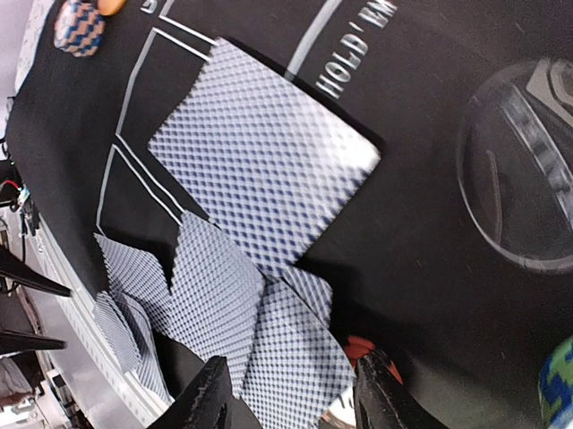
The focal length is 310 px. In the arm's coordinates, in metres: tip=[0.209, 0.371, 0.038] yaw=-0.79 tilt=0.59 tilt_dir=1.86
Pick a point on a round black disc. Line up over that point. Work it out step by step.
Round black disc: pixel (529, 170)
Where the gripper would land: (311, 347)
Error right in the image ≈ 0.067 m
Error up in the image ≈ 0.066 m
Image right, in the arm's axes = (cos(yaw), sin(yaw)) = (cos(-0.79), sin(-0.79)) = (0.704, -0.710)
Image up, in the arm's axes = (-sin(yaw), cos(yaw)) = (0.710, 0.704)
Move = error right × image right + error up × image up = 0.067 × (0.704, -0.710) + 0.066 × (0.710, 0.704) = (0.094, -0.001) m
Target = tip + move = (0.209, 0.371) + (0.094, -0.001) = (0.303, 0.370) m
Length of the move = √(0.094² + (-0.001)²) = 0.094 m
Lined up before the move (within 0.02 m)? 0.094 ≥ 0.02, so no
